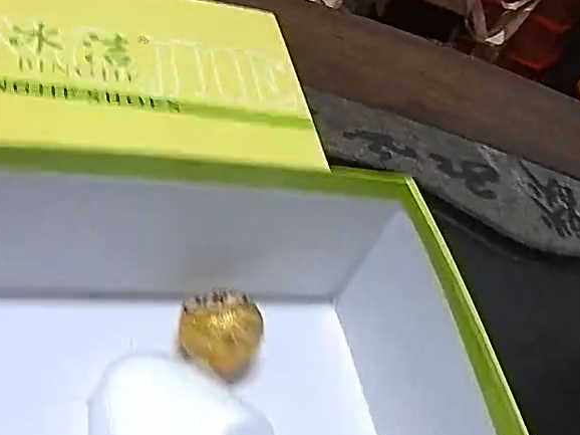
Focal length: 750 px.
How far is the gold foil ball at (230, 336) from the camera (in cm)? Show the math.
Physical size ≈ 4.0 cm
Opposite edges: (182, 308), (258, 353)
Size in the image = √((258 - 182)² + (353 - 308)²) = 88 px
Depth = focal length · physical size / size in the image = 750 · 4.0 / 88 = 34.1 cm
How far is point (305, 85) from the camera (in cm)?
53.3
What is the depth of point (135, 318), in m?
0.360
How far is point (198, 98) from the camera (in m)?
0.427
